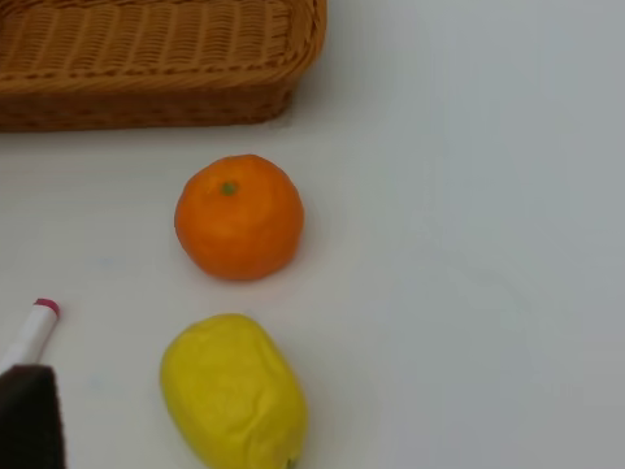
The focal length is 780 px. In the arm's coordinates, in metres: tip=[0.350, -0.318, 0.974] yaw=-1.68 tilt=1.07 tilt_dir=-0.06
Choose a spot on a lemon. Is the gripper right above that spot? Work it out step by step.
Lemon: pixel (233, 395)
Spot straight below the gripper: below the picture
Error right in the picture: about -0.063 m
Error up in the picture: about 0.100 m
Picture right, in the arm's axes = (cos(yaw), sin(yaw)) = (cos(-1.68), sin(-1.68)) = (-0.109, -0.994)
Picture up, in the arm's axes = (-sin(yaw), cos(yaw)) = (0.994, -0.109)
Move = error right * picture right + error up * picture up = -0.063 * (-0.109, -0.994) + 0.100 * (0.994, -0.109) = (0.106, 0.052) m
Goal = tip + move = (0.350, -0.318) + (0.106, 0.052) = (0.456, -0.266) m
Distance to move = sqrt(0.106^2 + 0.052^2) = 0.118 m
Lined up (within 0.02 m)? 0.118 >= 0.02, so no
